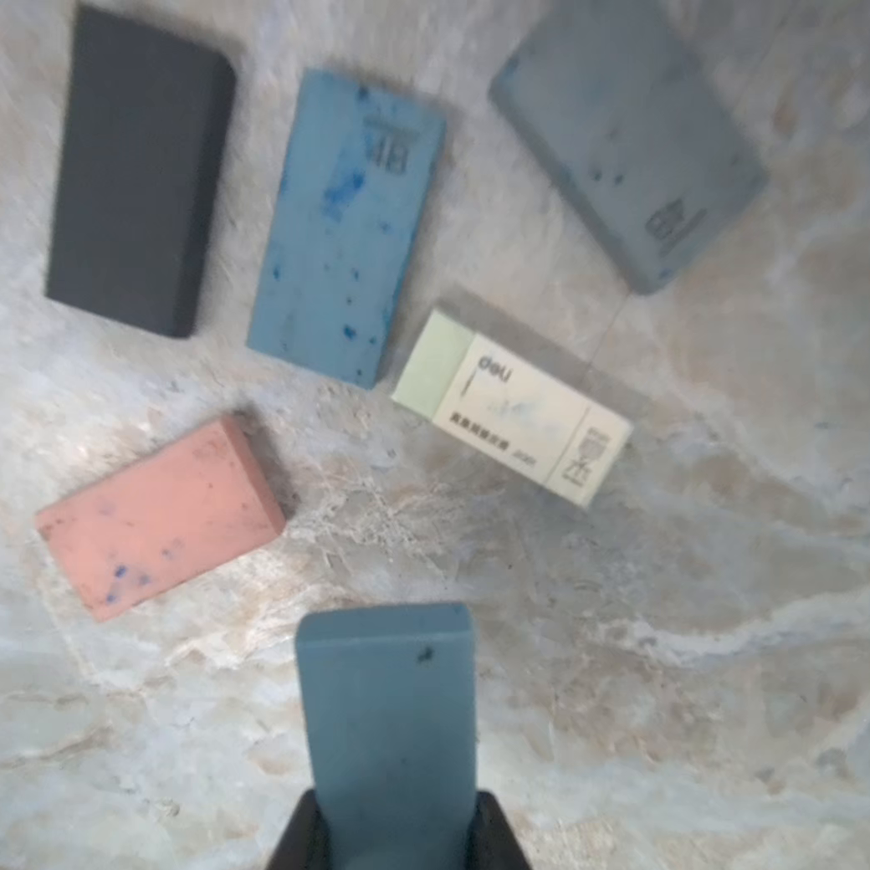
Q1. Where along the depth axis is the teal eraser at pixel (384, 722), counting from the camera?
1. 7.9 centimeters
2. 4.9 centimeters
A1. 1. 7.9 centimeters

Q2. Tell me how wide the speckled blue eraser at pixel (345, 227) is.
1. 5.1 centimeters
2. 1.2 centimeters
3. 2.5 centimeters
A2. 3. 2.5 centimeters

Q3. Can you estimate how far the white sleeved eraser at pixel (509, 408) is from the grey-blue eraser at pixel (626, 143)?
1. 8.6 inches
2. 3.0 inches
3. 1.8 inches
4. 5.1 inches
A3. 3. 1.8 inches

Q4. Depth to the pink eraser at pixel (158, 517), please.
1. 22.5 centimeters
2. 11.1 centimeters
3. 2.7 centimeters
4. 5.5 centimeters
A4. 2. 11.1 centimeters

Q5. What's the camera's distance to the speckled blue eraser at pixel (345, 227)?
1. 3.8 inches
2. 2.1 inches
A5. 1. 3.8 inches

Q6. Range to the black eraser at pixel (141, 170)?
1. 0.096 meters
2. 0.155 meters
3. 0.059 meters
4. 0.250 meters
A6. 1. 0.096 meters

